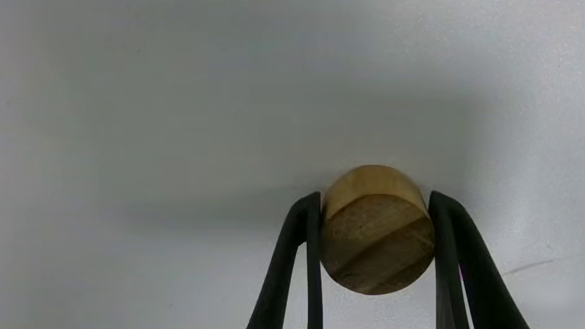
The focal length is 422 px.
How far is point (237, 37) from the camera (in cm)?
10.9
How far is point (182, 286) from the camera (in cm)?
14.5
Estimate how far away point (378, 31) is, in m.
0.11
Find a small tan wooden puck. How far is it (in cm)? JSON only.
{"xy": [378, 236], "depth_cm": 10.9}
